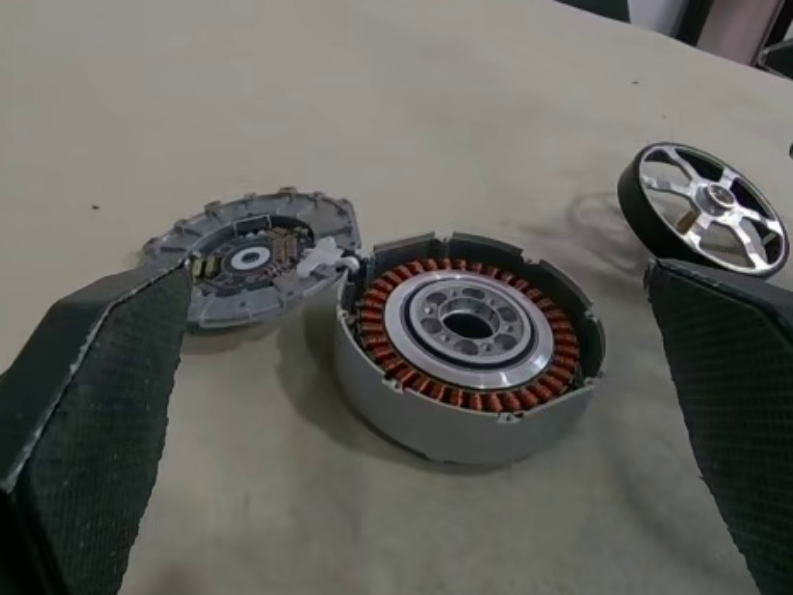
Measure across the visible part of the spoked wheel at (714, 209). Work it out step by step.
Physical size ~ 8.1 cm
Opposite edges: (618, 189), (782, 224)
Size in pixels = sqrt((782 - 618)**2 + (224 - 189)**2) = 168 px
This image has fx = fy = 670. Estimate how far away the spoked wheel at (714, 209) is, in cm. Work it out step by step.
Distance = focal length * physical size / size in pixels = 670 * 8.1 / 168 = 32.3 cm
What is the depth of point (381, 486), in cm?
19.9
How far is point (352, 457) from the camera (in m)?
0.207
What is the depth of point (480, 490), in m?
0.202
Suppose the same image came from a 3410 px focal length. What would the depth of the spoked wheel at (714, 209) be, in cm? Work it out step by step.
Distance = focal length * physical size / size in pixels = 3410 * 8.1 / 168 = 164.4 cm
